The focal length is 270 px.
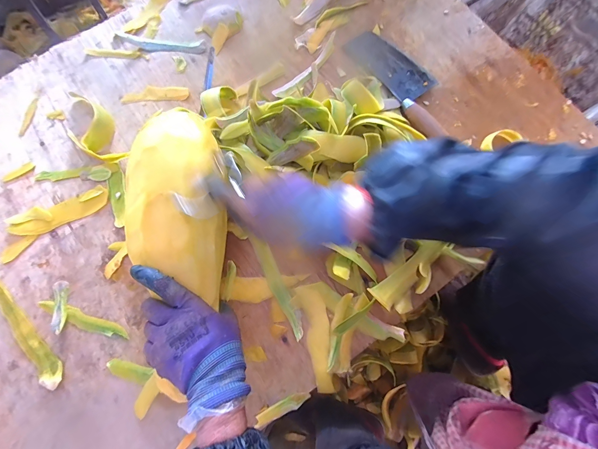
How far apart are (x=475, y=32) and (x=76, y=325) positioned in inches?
35.45

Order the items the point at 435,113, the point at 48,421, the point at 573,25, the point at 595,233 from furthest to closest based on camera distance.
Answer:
the point at 573,25, the point at 435,113, the point at 48,421, the point at 595,233

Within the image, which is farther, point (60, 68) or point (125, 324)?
point (60, 68)

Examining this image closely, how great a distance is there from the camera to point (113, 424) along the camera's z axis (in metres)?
0.372

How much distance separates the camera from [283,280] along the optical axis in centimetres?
40.9

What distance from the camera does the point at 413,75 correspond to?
490 millimetres

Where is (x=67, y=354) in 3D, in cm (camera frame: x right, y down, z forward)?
(-33.8, 19.1, 39.1)

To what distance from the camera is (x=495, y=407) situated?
36.7cm

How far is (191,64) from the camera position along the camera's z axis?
50.6 cm

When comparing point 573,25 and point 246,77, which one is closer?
point 246,77

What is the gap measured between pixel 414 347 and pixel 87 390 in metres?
0.621

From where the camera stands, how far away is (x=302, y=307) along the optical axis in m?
0.399

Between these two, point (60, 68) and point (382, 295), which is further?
point (60, 68)

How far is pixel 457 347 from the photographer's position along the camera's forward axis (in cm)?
59.6

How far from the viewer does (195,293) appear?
0.324 m

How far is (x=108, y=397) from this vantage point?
1.246 feet

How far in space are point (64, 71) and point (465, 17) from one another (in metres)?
0.808

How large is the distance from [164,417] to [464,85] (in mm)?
754

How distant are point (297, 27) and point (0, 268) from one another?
65.7cm

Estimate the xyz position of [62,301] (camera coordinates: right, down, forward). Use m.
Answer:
(-0.358, 0.116, 0.405)

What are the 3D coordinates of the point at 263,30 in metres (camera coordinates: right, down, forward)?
(-0.070, -0.382, 0.526)

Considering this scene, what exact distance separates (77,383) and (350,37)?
0.743 metres

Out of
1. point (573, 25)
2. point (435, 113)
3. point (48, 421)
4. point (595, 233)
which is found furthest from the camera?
point (573, 25)
